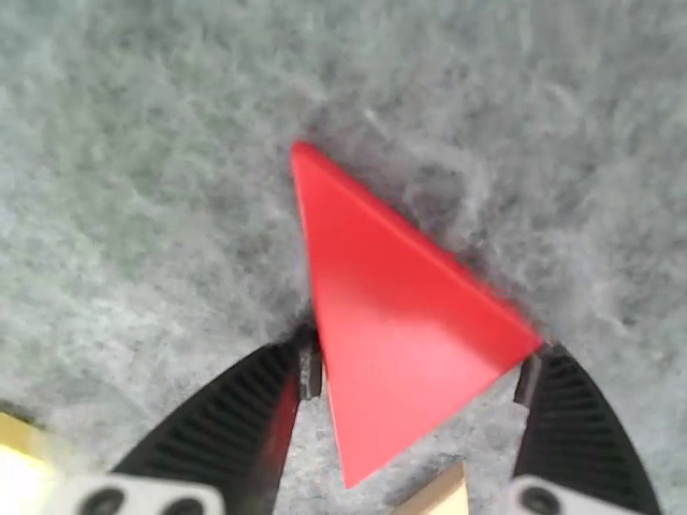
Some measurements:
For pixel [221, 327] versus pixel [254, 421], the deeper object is pixel [221, 327].
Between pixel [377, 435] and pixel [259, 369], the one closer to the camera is pixel [259, 369].
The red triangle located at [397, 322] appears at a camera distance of 107 mm.
